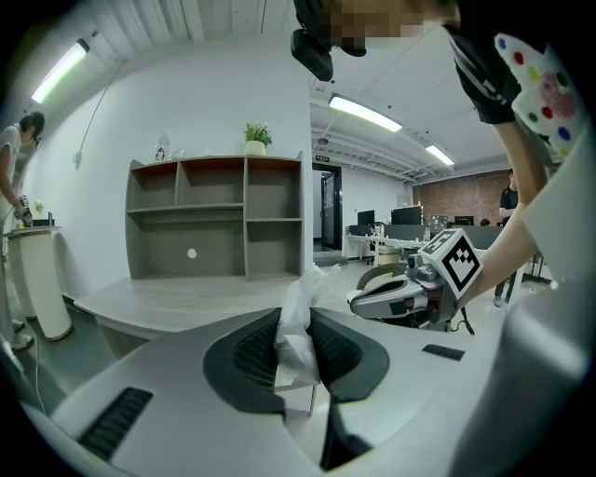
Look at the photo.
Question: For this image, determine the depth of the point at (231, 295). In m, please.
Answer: 0.460 m.

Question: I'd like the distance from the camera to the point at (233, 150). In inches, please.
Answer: 25.1 in.

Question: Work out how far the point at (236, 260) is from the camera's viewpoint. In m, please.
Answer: 0.681 m.

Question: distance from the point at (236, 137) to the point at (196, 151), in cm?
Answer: 22.9 cm.

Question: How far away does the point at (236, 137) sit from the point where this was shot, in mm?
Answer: 633 mm.

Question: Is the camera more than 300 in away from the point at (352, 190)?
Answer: No.

